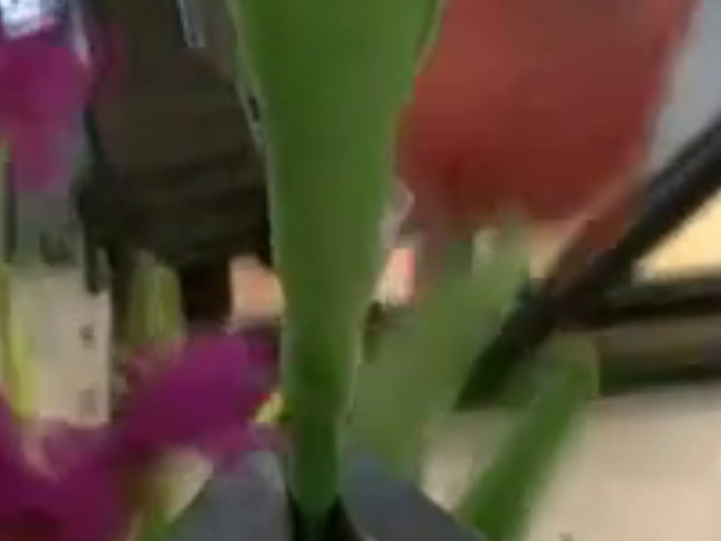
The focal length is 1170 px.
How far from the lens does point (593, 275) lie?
22.12 inches

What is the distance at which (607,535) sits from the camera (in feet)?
1.646

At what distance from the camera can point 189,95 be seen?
0.466m

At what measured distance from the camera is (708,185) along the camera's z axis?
538 millimetres

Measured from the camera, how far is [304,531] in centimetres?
9.0

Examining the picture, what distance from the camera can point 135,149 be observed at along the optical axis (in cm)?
45.8

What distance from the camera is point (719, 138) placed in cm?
53.3

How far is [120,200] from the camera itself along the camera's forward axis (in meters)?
0.459
